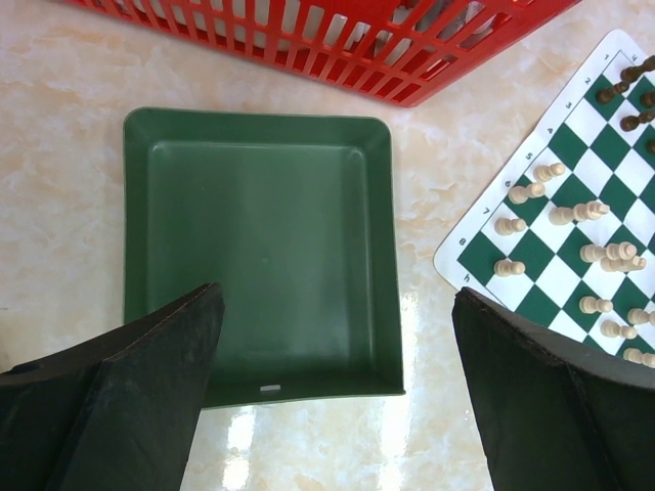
Q1. Would the dark pawn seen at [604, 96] get closer to the centre if the camera's view shifted left?
A1. No

Q2. Is a rightward sweep from the image centre the one that risks meeting the dark pawn?
A2. Yes

